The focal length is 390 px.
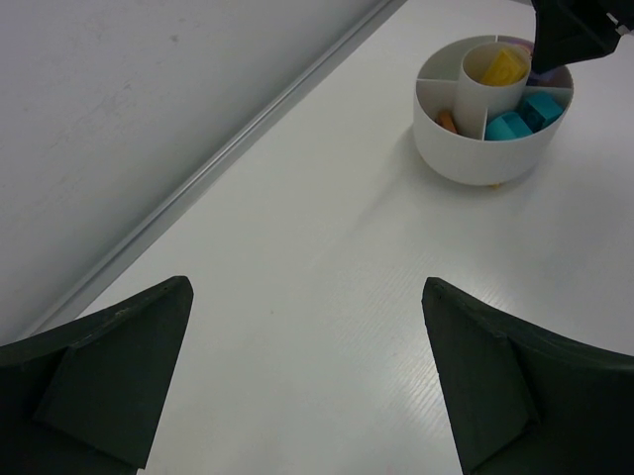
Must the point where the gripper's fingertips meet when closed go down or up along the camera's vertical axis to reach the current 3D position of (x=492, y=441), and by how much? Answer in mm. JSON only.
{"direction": "down", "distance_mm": 31}

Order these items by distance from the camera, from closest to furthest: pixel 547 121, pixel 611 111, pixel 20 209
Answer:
pixel 547 121
pixel 20 209
pixel 611 111

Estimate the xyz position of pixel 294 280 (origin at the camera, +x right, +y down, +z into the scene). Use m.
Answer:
(-0.027, 0.042, 0.429)

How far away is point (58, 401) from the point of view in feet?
0.25

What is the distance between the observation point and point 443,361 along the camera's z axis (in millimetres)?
126

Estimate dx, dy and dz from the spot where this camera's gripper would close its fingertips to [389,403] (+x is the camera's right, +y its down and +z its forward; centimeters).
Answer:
(7.1, 13.2, 20.7)

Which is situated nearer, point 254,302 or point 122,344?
point 122,344

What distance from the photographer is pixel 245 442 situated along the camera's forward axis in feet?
1.19

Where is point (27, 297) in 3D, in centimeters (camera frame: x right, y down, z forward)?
(-35.9, 6.7, 47.0)

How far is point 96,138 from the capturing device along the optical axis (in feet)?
1.43

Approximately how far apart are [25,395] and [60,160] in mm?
436

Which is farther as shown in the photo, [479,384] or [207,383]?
[207,383]

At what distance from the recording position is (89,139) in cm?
42.9

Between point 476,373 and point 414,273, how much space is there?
315 millimetres

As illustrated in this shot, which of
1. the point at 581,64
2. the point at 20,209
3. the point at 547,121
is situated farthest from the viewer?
the point at 581,64

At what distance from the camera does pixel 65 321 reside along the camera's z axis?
18.72 inches

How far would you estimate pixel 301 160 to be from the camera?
50.3cm

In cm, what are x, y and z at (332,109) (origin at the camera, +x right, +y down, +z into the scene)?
(1.8, -18.5, 53.4)

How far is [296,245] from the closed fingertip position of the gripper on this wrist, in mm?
300

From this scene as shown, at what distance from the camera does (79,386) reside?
83 mm

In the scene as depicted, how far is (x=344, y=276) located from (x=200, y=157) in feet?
0.94

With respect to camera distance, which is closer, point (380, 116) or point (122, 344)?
point (122, 344)

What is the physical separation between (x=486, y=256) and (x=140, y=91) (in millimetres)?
428

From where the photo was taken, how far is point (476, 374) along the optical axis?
0.324ft

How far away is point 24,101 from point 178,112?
0.17 m

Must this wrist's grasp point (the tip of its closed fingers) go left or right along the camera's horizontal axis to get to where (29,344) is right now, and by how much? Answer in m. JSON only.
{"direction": "left", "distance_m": 0.057}

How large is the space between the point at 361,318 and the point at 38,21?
406mm
